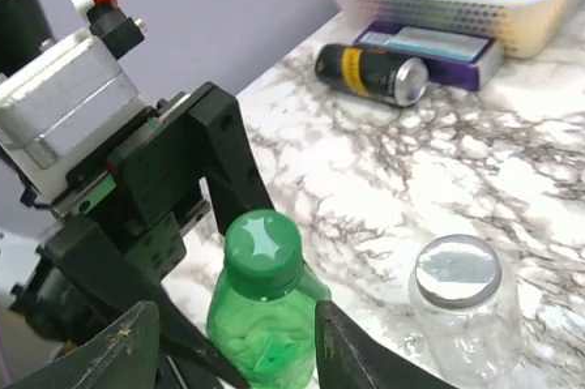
Input: Which side of the gripper, from the camera's view, would an incorrect description put the small cap at pixel <457, 268> on, right or left?
Output: Left.
Input: If this picture were rotated 180 degrees, would the green cap at pixel <263, 246> end up to the left or right of the small cap at pixel <457, 268>?
Output: Right.
Input: Reading the photo row by row from the bottom, which of the green cap at pixel <263, 246> or the green bottle at pixel <260, 317> would you reach first?
Output: The green bottle.
